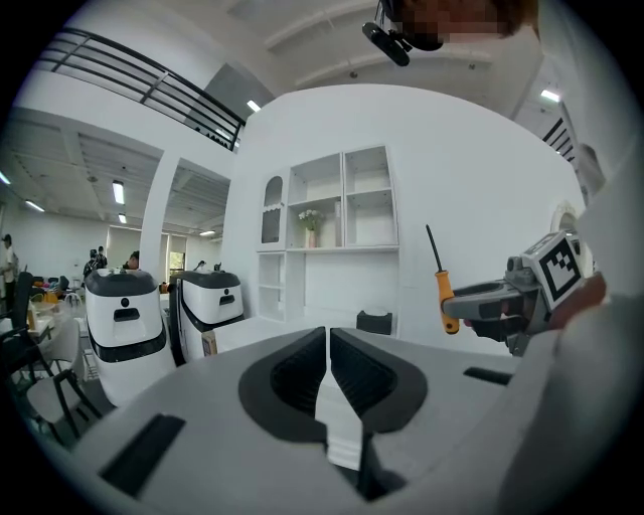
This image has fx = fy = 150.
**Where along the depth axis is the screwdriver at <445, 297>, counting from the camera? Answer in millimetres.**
roughly 176 mm

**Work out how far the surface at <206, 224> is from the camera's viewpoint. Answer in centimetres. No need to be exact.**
roughly 429 cm

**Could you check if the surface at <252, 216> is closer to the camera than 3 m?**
yes

